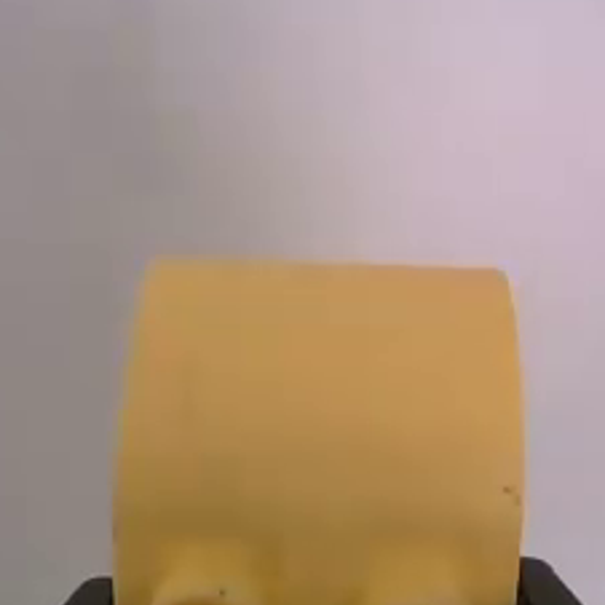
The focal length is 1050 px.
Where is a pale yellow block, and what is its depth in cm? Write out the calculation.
Pixel: (322, 413)
Endpoints: (115, 560), (517, 575)
Size in the image = sqrt((517 - 115)**2 + (575 - 560)**2) = 402 px
Real size ~ 3.1 cm
Depth = focal length * real size / size in the image = 1050 * 3.1 / 402 = 8.1 cm
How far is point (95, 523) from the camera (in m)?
0.16
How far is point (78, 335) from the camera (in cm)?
15.4
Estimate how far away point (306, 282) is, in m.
0.09
